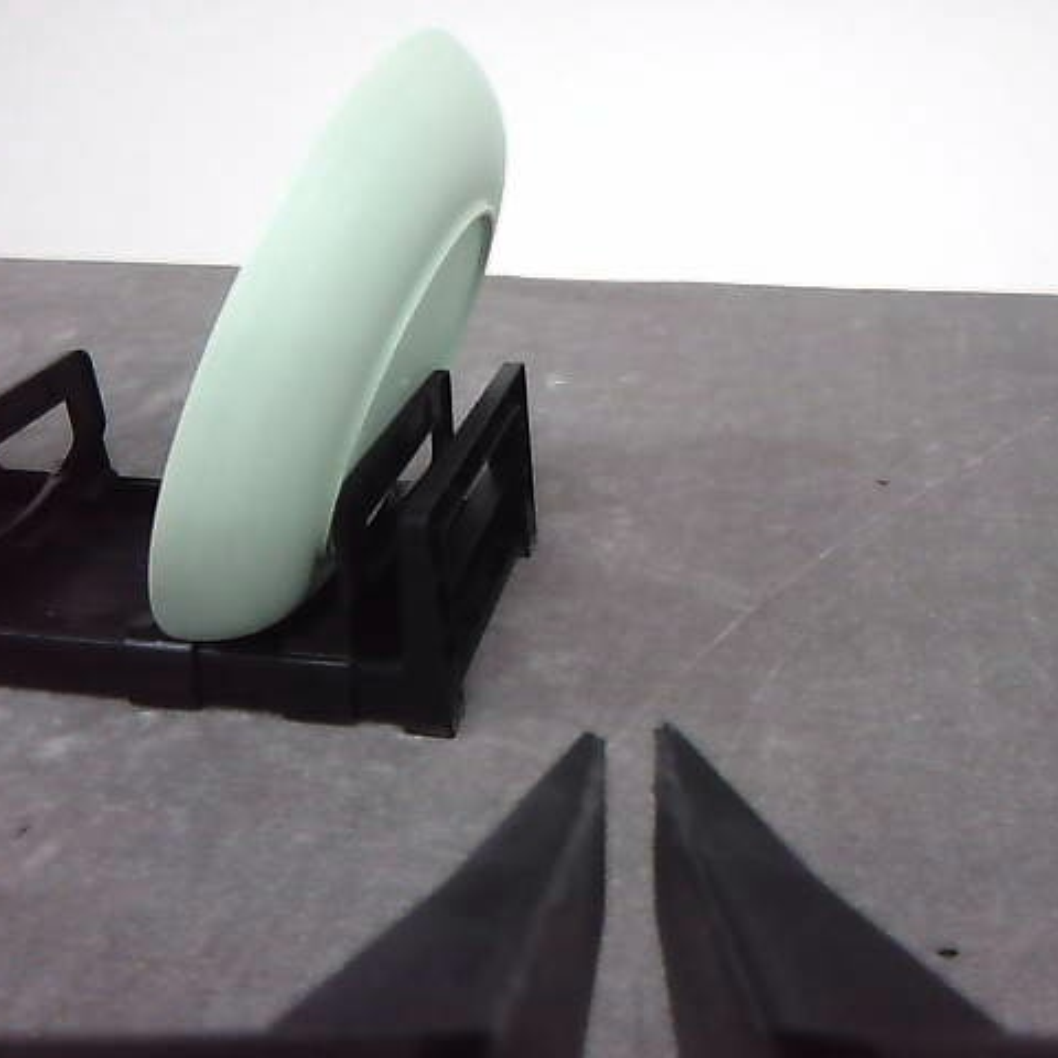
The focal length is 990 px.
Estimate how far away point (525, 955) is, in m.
0.076
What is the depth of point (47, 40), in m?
0.677
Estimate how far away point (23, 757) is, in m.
0.301
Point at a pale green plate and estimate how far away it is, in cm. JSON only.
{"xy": [325, 355], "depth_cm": 23.3}
